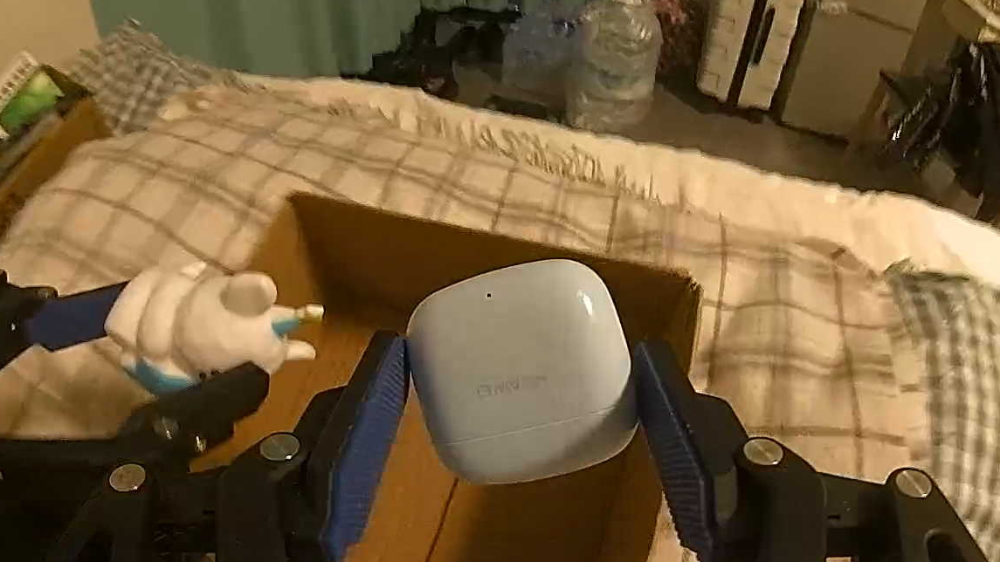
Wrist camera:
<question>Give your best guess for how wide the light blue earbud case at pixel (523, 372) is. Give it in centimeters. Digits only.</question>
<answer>4.5</answer>
